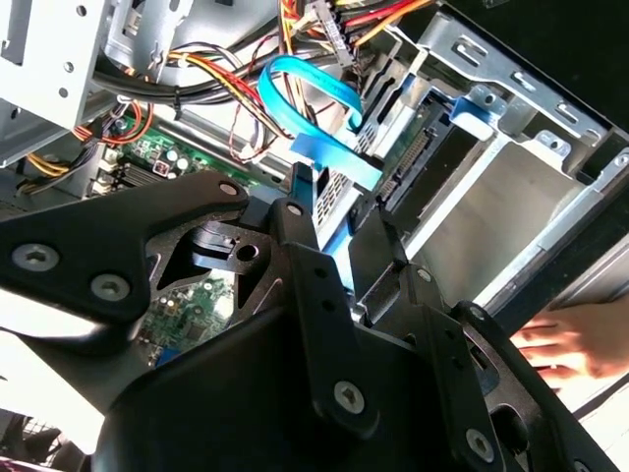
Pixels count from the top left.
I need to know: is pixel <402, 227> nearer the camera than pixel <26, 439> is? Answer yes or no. yes
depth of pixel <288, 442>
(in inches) about 2.4 inches
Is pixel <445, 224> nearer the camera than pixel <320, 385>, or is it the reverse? pixel <320, 385>
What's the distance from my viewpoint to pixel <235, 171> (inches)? about 12.3 inches
